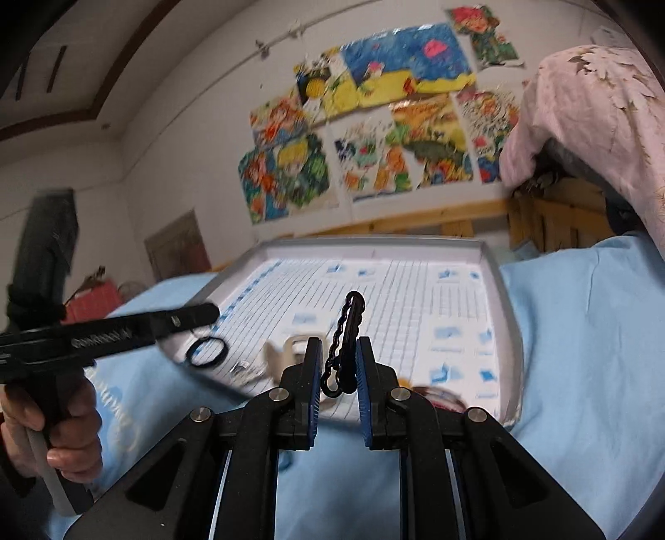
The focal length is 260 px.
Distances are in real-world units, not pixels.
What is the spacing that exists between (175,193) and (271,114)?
3.099 ft

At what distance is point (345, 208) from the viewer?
106.8cm

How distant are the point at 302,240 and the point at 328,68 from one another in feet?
3.208

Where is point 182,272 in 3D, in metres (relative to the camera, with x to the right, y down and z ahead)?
(-1.181, -0.059, 1.735)

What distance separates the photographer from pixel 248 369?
22.5cm

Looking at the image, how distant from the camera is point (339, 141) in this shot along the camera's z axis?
38.05 inches

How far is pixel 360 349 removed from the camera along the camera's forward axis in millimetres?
108

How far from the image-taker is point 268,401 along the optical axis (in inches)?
2.80

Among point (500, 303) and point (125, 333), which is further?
point (500, 303)

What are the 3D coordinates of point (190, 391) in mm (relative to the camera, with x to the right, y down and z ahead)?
(-152, 117, 222)

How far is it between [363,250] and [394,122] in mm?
784

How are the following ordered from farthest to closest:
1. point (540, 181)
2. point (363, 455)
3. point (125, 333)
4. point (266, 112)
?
point (266, 112), point (540, 181), point (363, 455), point (125, 333)

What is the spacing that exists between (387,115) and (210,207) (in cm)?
111.0

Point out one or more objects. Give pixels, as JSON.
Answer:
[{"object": "black chain", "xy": [343, 345]}]

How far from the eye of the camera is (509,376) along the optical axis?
14.1 cm

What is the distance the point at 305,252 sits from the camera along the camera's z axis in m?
0.397

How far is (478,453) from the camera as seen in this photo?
4.7cm

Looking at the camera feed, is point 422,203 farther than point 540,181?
Yes
